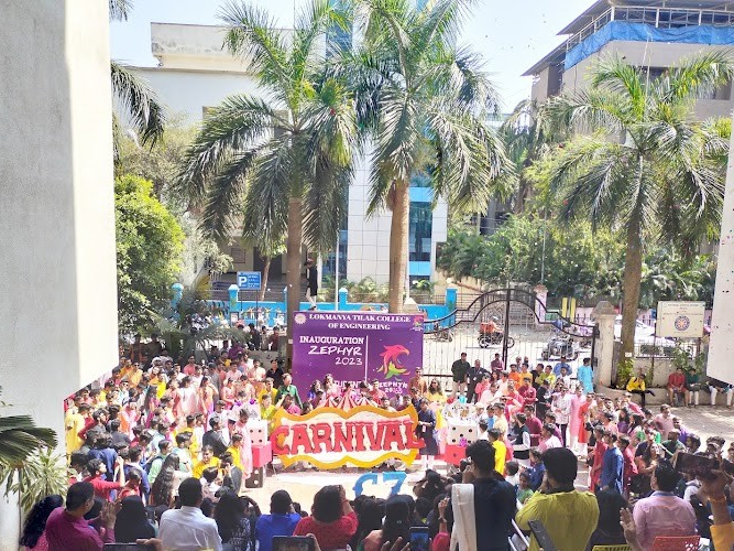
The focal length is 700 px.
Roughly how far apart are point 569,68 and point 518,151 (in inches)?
224

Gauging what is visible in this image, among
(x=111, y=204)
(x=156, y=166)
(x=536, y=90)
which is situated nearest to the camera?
(x=111, y=204)

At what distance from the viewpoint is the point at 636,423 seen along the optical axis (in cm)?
1046

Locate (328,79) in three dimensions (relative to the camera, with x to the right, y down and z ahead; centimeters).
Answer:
(-87, -441, 1575)

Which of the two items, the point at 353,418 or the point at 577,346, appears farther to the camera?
the point at 577,346

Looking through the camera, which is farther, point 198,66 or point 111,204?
point 198,66

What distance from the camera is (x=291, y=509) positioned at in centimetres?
596

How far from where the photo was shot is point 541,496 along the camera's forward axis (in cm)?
444

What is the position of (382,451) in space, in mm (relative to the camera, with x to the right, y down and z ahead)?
(246, 2815, 11202)

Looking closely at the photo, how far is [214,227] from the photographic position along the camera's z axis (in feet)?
53.7

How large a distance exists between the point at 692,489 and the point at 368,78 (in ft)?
38.9

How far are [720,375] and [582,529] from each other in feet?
12.1

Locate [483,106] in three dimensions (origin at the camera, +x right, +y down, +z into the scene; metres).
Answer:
(2.77, -4.01, 16.62)

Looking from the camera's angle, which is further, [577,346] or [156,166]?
[156,166]

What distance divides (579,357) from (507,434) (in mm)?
12468

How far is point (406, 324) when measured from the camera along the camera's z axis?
14738 mm

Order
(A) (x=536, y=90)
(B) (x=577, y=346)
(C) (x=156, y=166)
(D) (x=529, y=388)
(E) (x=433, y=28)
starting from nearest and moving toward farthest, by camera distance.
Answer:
(D) (x=529, y=388) → (E) (x=433, y=28) → (B) (x=577, y=346) → (C) (x=156, y=166) → (A) (x=536, y=90)

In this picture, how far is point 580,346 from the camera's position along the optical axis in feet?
72.7

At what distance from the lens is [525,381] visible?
13956 mm

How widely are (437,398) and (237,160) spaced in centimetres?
756

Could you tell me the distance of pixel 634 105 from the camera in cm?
1650

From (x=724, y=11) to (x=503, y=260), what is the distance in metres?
18.2

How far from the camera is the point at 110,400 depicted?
1101 cm
